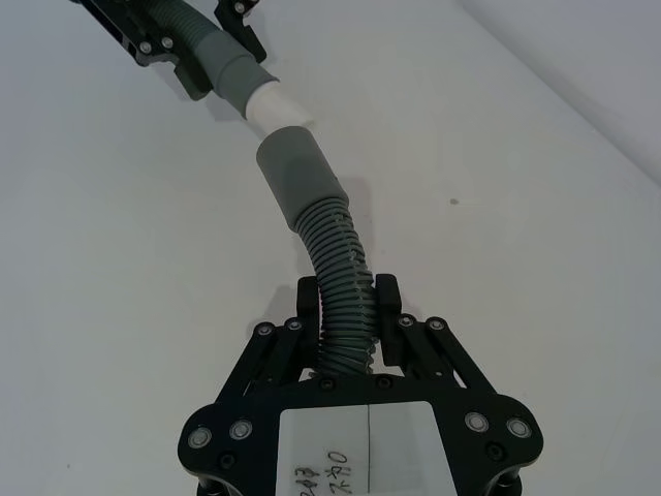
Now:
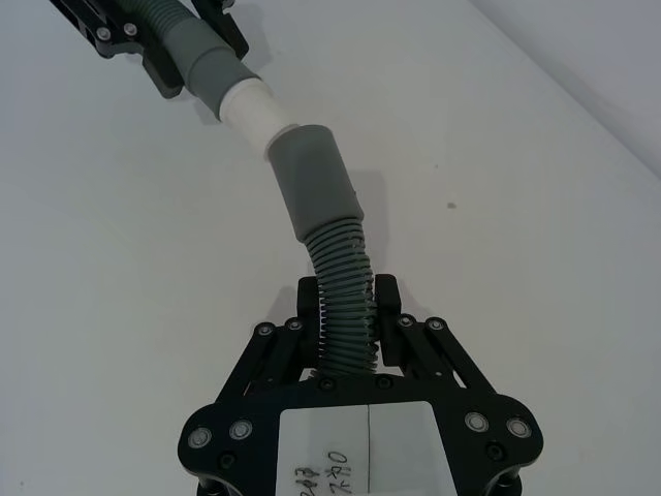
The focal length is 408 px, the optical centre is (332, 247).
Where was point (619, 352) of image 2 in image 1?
[601, 326]
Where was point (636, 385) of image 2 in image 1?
[617, 355]
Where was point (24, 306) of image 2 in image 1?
[57, 296]
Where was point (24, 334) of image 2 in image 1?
[59, 321]
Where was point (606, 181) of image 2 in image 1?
[586, 172]
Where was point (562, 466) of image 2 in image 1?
[552, 428]
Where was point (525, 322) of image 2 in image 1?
[516, 301]
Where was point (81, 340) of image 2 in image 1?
[111, 325]
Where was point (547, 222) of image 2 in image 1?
[534, 211]
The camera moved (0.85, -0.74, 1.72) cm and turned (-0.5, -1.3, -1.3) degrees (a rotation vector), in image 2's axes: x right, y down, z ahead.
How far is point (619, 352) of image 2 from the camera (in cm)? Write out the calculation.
In image 1: (601, 326)
Lens distortion: small
Without the rotation = (601, 326) rotated by (0.5, 1.3, 1.3) degrees = (612, 330)
Disparity in y = 330 − 352 = -22 px
Pixels from centre = 330 − 247 = 83 px
Depth = (focal length × move down − pixels from centre × move ahead) / disparity = (408 × (-0.74) − 83 × 1.72) / (-22) = (-301.92 − 142.76) / (-22) = -444.68 / (-22) = 20.2 cm
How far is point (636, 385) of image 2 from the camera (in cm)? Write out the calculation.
In image 1: (617, 355)
Lens distortion: small
Without the rotation = (617, 355) rotated by (0.5, 1.3, 1.3) degrees = (628, 360)
Disparity in y = 360 − 385 = -25 px
Pixels from centre = 360 − 247 = 113 px
Depth = (focal length × move down − pixels from centre × move ahead) / disparity = (408 × (-0.74) − 113 × 1.72) / (-25) = (-301.92 − 194.36) / (-25) = -496.28 / (-25) = 19.9 cm
